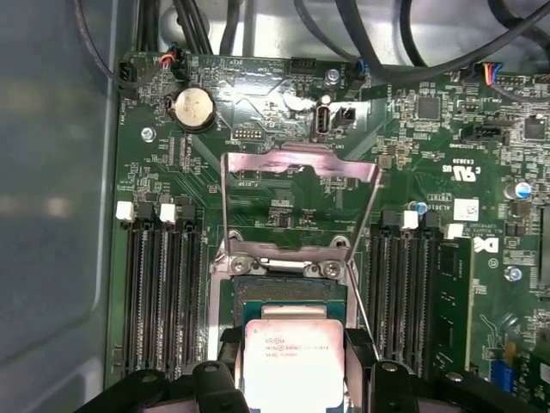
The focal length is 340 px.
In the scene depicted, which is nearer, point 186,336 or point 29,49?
point 29,49

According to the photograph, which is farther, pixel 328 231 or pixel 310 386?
pixel 328 231

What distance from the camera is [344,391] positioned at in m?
0.144

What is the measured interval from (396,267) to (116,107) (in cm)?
16.8

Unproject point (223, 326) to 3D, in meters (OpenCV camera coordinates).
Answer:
(-0.027, 0.060, 0.175)

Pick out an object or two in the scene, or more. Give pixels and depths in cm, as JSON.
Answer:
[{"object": "socket", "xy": [288, 292], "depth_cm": 16.9}, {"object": "raised load plate", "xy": [301, 158], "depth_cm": 17.7}]

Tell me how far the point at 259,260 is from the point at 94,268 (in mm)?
81

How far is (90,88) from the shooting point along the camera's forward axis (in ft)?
0.506

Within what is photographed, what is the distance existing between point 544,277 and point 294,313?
0.138 m

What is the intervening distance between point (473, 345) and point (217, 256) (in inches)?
5.65

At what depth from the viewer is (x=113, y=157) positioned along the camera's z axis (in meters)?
0.176

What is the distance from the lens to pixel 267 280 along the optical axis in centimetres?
17.2

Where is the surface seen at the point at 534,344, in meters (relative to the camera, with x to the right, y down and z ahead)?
(0.136, 0.070, 0.176)

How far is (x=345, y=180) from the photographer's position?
17.9 cm

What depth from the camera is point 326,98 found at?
16.8 centimetres

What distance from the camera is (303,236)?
178mm

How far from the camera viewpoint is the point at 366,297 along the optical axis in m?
0.177
